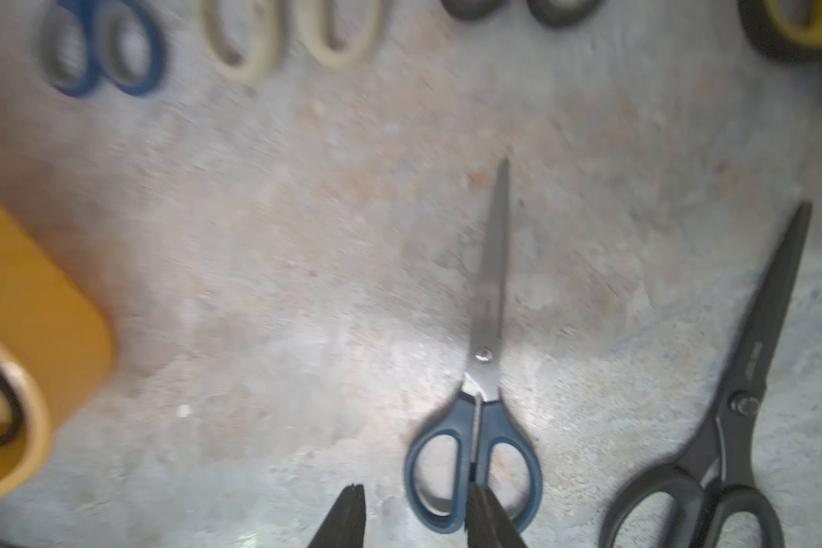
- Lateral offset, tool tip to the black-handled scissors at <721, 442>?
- 0.129 m to the right
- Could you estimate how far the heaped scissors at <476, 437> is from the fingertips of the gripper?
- 0.071 m
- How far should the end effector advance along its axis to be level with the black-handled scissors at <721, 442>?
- 0.040 m
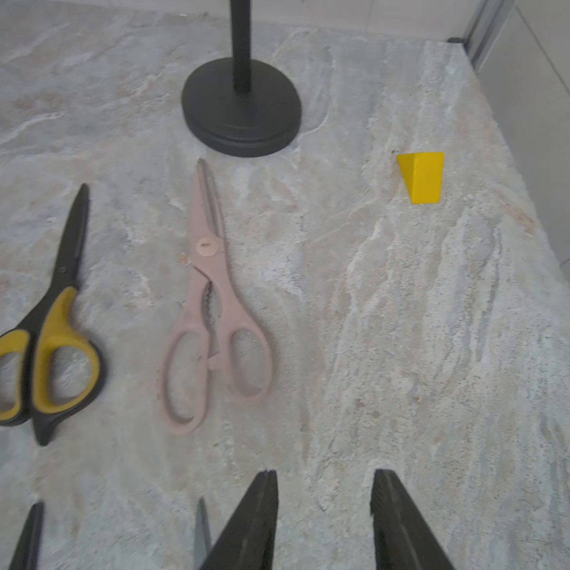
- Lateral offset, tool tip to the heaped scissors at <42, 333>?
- 0.182 m to the left
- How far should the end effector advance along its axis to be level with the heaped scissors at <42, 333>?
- 0.107 m
